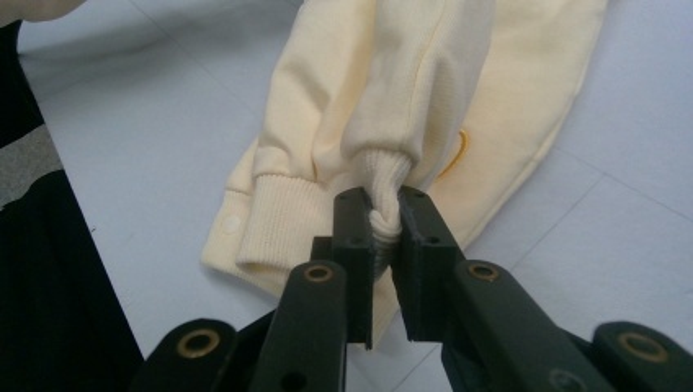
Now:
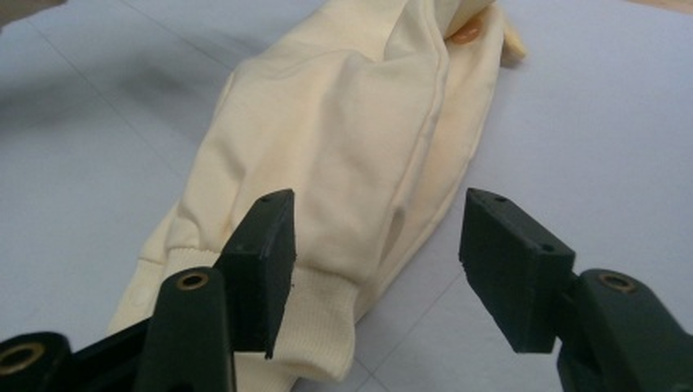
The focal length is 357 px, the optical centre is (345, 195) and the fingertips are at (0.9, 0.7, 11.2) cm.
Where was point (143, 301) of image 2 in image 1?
[234, 230]
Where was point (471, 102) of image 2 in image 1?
[576, 33]
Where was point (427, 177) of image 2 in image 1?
[525, 113]
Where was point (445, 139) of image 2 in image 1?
[545, 74]
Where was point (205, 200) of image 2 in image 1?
[288, 126]
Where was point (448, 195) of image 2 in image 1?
[552, 132]
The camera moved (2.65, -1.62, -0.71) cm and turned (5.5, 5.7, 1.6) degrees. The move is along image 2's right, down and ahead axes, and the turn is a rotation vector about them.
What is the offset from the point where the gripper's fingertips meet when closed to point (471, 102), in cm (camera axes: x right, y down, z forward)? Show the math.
In image 1: (576, 33)
Lens distortion: small
Without the rotation = (576, 33) rotated by (-5.5, -5.7, -1.6) degrees = (518, 75)
Shift in x = 518 − 471 = 47 px
Pixels from centre = 518 − 345 = 173 px
Depth = (focal length × move right − pixels from centre × move ahead) ÷ shift = (357 × 2.65 − 173 × (-0.71)) ÷ 47 = (946.05 − (-122.83)) ÷ 47 = 1068.88 ÷ 47 = 22.7 cm
Right of the camera = (x − centre x) × depth ÷ focal length = (471 − 345) × 22.7 ÷ 357 = 8.0 cm
Down from the camera = (y − centre y) × depth ÷ focal length = (102 − 195) × 22.7 ÷ 357 = -5.9 cm
Offset = (right, down, depth) − fingertips = (8.0, -5.9, 22.7) − (0.9, 0.7, 11.2) = (7.1, -6.6, 11.5) cm
Between the fingers? no
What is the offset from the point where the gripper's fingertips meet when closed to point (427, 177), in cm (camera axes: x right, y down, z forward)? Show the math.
In image 1: (525, 113)
Lens distortion: small
Without the rotation = (525, 113) rotated by (-5.5, -5.7, -1.6) degrees = (478, 147)
Shift in x = 478 − 427 = 51 px
Pixels from centre = 478 − 345 = 133 px
Depth = (focal length × move right − pixels from centre × move ahead) ÷ shift = (357 × 2.65 − 133 × (-0.71)) ÷ 51 = (946.05 − (-94.43)) ÷ 51 = 1040.48 ÷ 51 = 20.4 cm
Right of the camera = (x − centre x) × depth ÷ focal length = (427 − 345) × 20.4 ÷ 357 = 4.7 cm
Down from the camera = (y − centre y) × depth ÷ focal length = (177 − 195) × 20.4 ÷ 357 = -1.0 cm
Offset = (right, down, depth) − fingertips = (4.7, -1.0, 20.4) − (0.9, 0.7, 11.2) = (3.8, -1.7, 9.2) cm
Between the fingers? no
